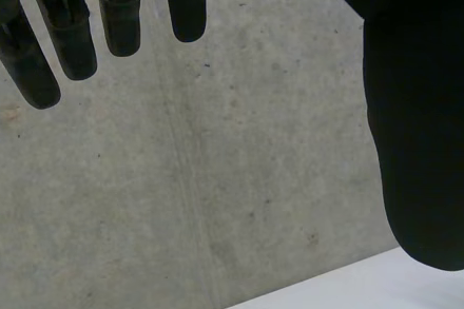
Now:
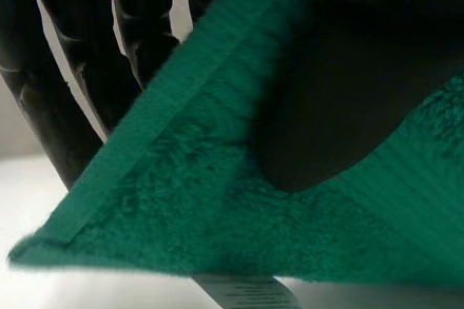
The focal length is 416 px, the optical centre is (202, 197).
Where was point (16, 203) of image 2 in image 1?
out of view
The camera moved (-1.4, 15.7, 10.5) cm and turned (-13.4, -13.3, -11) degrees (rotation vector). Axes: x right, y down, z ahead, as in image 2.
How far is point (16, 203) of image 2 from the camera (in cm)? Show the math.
Match in image 1: out of view, so can't triangulate
Depth by eye ≈ 45.5 cm
